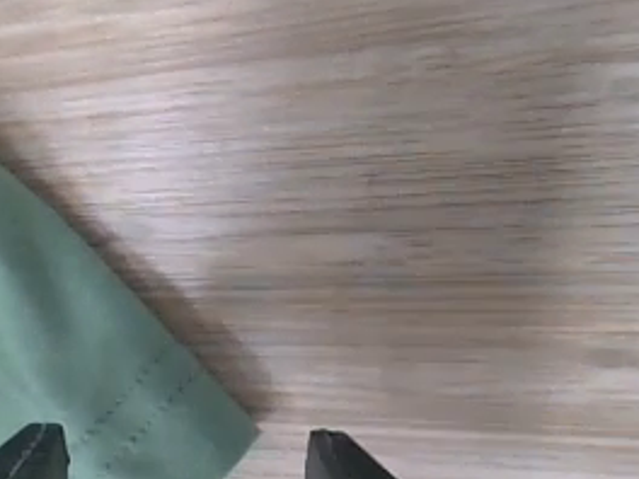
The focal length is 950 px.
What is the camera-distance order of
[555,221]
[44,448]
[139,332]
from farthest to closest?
[139,332] → [555,221] → [44,448]

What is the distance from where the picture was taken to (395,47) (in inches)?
5.62

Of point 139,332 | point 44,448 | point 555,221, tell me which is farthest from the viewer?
point 139,332

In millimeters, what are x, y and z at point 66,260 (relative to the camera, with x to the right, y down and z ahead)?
(-45, 4, 164)

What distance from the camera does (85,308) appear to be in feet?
0.54

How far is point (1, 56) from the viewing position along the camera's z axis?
0.531 ft

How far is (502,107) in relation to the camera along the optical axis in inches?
5.57

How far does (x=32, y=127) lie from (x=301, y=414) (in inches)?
2.74

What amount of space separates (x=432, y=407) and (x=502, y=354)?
0.051 ft

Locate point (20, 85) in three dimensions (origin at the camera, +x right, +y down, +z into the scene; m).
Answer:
(-0.052, -0.027, 0.162)

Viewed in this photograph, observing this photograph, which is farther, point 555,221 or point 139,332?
point 139,332

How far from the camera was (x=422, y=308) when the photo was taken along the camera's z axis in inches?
6.09

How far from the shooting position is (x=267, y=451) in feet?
0.57

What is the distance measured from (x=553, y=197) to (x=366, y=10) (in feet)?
0.12

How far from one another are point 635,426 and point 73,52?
0.355ft

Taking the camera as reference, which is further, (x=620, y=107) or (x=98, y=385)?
(x=98, y=385)

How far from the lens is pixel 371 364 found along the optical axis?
0.16 metres

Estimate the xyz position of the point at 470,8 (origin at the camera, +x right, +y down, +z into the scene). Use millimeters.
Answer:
(20, -32, 138)

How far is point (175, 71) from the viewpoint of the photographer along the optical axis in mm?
153

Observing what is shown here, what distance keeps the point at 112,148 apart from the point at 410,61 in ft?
0.17

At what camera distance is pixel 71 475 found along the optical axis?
6.48 inches

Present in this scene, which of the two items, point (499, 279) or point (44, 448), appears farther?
point (499, 279)

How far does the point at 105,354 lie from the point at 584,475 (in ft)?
0.27
